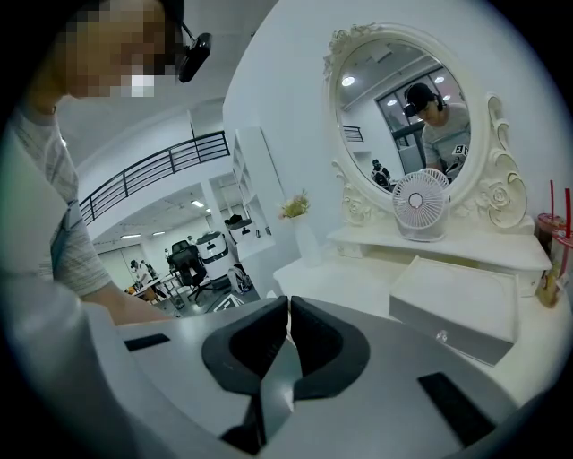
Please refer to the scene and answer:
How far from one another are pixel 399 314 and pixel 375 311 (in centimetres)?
6.7

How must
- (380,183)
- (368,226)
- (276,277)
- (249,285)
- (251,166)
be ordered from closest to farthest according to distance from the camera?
(380,183), (368,226), (276,277), (251,166), (249,285)

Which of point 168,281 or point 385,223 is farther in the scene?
point 168,281

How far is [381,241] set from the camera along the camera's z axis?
0.390m

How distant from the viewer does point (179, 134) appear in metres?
2.668

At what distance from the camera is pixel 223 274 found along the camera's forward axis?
228.9cm

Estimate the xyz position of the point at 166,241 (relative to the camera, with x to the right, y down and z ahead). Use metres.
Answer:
(-4.689, 0.437, 4.074)

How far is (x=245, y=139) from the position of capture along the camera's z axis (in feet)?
3.586

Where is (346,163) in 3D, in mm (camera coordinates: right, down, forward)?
(239, -280, 510)

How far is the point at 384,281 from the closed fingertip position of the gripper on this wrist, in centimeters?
38.1

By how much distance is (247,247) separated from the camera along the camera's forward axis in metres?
1.482

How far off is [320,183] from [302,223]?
0.314 metres

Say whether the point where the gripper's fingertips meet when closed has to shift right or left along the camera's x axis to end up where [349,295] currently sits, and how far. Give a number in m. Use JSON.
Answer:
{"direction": "right", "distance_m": 0.180}

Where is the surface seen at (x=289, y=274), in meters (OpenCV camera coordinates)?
(0.002, 0.202, 0.592)

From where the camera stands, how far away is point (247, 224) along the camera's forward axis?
101.15 inches

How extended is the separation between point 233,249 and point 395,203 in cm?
285.2

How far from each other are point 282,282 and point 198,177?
3433 mm

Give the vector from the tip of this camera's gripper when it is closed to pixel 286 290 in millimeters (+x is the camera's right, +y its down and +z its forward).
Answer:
(-5, 176, 382)

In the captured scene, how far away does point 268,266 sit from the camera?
1.242 meters

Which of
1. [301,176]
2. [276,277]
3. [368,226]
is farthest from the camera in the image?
[301,176]

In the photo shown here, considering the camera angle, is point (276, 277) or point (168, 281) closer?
point (276, 277)

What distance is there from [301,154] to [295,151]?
65 mm

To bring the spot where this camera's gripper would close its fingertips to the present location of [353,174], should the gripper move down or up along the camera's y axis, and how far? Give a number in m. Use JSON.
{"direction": "up", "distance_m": 0.283}

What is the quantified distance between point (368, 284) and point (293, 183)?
867 millimetres

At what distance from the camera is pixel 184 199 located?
3.299 m

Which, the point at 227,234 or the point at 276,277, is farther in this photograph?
the point at 227,234

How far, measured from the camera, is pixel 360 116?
39.6 cm
